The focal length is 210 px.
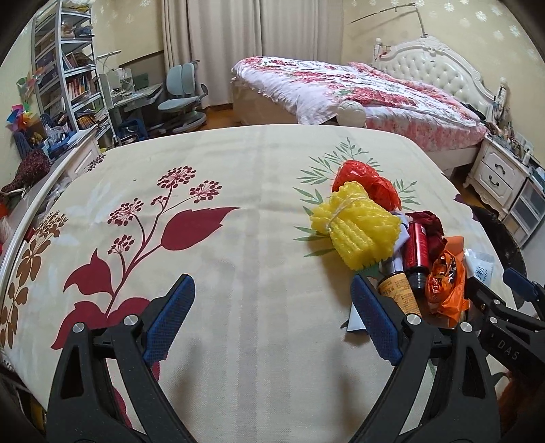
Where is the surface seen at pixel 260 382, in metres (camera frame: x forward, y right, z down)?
(0.105, -0.008, 0.103)

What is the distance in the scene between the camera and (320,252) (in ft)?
0.578

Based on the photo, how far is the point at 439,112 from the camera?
75.0cm

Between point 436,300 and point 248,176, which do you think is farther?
point 248,176

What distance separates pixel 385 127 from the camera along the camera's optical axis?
638 millimetres

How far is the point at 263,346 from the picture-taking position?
0.122 metres

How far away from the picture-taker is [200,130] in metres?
2.036

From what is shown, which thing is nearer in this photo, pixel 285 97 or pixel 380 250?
pixel 380 250

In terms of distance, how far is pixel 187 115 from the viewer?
2129mm

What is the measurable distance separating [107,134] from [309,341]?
2.094 m

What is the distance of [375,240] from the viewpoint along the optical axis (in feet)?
0.420

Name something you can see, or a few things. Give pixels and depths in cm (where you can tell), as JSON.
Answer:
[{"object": "flowered table cloth", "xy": [238, 211], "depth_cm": 21.3}, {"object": "bed", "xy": [358, 92], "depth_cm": 63.0}, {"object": "red plastic bag", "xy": [364, 182]}, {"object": "brown bottle", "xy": [399, 294], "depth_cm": 12.2}, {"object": "red can", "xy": [417, 250], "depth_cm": 14.7}, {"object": "yellow foam net", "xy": [356, 228]}]

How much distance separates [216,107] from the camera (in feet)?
8.257

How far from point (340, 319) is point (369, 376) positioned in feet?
0.163

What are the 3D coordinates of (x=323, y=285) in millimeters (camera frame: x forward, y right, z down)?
(154, 39, 51)

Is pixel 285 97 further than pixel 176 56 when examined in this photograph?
No

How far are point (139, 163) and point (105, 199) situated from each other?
0.100m

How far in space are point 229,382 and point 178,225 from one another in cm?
15.5
